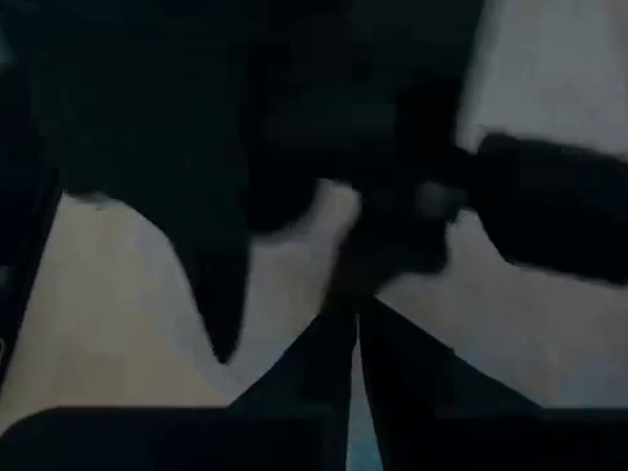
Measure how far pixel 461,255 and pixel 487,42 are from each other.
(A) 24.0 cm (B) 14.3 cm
(B) 14.3 cm
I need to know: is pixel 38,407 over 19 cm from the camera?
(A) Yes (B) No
(A) Yes
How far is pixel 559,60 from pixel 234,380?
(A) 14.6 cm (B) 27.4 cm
(B) 27.4 cm
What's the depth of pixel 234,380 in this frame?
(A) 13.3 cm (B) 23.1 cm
(B) 23.1 cm
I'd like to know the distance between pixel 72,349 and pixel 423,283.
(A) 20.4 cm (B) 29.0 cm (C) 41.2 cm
(A) 20.4 cm
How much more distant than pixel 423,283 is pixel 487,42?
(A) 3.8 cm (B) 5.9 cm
(A) 3.8 cm
